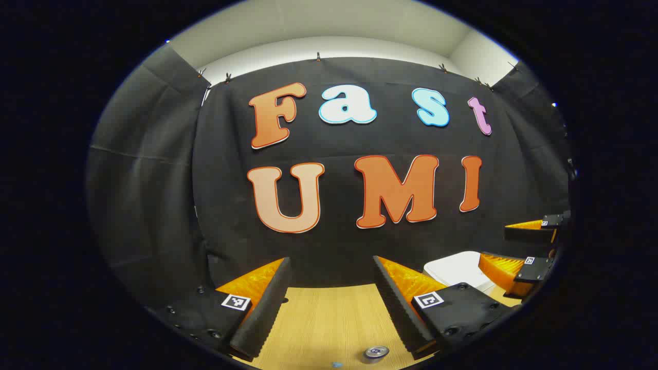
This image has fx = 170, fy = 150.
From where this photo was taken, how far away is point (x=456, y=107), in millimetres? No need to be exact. 543 mm
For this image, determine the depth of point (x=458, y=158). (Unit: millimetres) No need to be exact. 553 mm
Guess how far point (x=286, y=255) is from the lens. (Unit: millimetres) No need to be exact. 582 mm
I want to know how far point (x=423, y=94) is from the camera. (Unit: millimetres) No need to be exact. 577 mm
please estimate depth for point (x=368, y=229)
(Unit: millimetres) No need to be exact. 570 mm
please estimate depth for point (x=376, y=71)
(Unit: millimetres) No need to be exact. 594 mm
